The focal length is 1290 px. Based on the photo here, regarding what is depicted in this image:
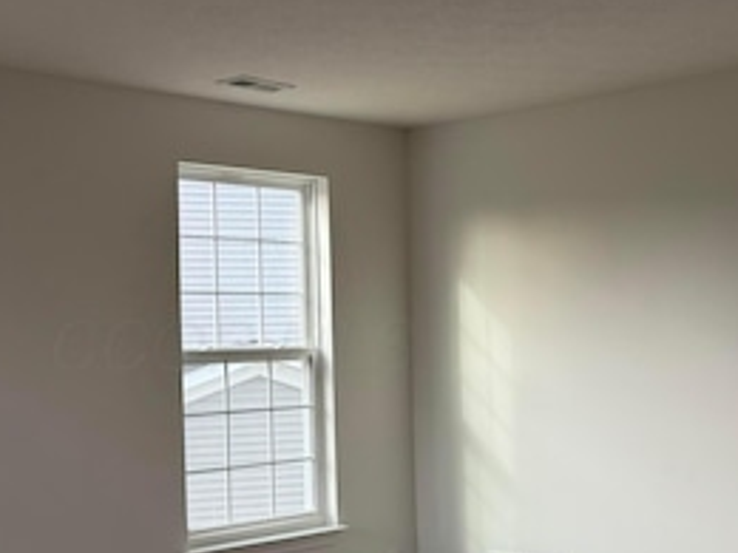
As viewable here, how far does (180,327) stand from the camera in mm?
4750

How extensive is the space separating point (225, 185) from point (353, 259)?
0.72 meters

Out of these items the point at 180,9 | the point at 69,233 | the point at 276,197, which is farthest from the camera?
the point at 276,197

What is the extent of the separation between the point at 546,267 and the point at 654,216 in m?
0.50

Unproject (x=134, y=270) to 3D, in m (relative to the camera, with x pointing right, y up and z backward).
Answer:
(-0.84, 0.02, -4.60)

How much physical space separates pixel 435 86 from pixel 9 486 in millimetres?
2092

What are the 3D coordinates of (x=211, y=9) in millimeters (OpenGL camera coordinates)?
(-441, 740, -3611)

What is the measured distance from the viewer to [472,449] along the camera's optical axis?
5519 mm

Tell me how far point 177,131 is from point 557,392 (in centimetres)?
183

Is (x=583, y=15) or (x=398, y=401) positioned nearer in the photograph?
(x=583, y=15)

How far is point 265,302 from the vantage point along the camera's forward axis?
5.21 m

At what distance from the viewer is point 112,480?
4461 millimetres

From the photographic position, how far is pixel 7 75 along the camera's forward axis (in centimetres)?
420

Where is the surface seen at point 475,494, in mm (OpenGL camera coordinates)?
(446, -929, -5514)

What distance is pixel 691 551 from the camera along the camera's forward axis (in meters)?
4.88

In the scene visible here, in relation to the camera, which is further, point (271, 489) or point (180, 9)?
point (271, 489)

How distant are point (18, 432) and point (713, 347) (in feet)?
8.23

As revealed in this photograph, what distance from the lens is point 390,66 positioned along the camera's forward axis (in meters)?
4.44

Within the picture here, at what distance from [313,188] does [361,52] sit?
1259mm

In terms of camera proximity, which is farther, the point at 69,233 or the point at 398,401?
the point at 398,401

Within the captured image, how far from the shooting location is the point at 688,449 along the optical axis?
4901 mm

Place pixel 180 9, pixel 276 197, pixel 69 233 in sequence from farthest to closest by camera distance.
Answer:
pixel 276 197 > pixel 69 233 > pixel 180 9

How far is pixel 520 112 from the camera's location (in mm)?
5377
